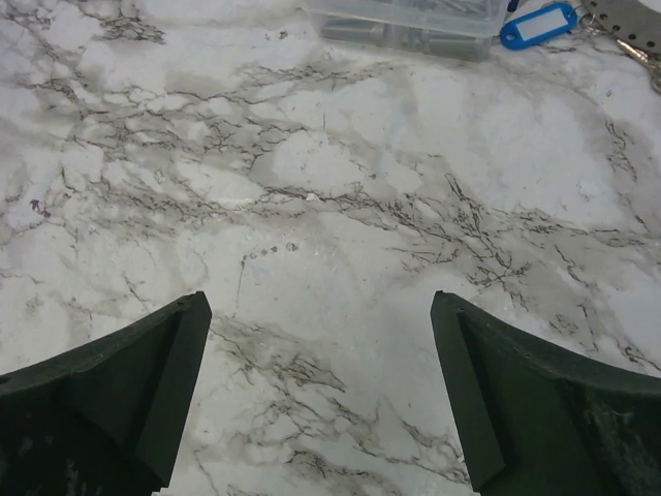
1. Is the blue tag located at x=552, y=21 further left than the gripper is? Write 1 for yes and 0 for no.
0
2. Give the along-axis distance from the fingertip plane to the blue tag located at x=552, y=21.
About 20.7 cm
